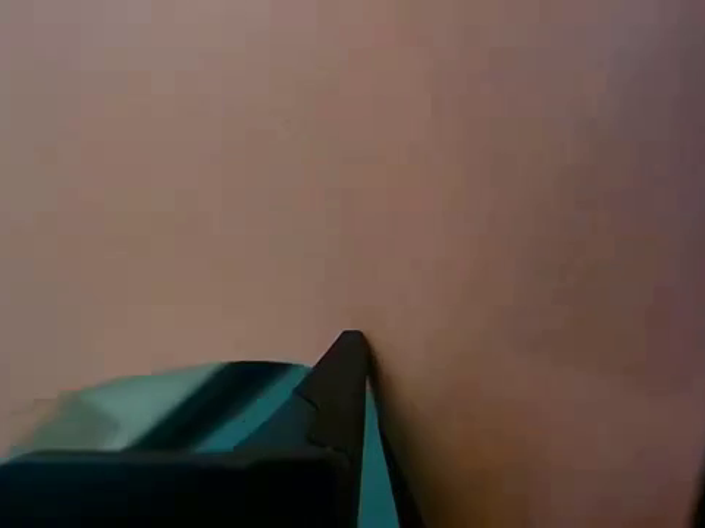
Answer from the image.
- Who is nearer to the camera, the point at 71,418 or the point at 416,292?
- The point at 416,292
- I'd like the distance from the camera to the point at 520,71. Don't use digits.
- Fourteen centimetres
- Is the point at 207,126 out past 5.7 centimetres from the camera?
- Yes
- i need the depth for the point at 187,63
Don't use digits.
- Thirteen centimetres
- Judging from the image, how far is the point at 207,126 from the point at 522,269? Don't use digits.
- Ten centimetres
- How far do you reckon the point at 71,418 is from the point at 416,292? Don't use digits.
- Thirteen centimetres
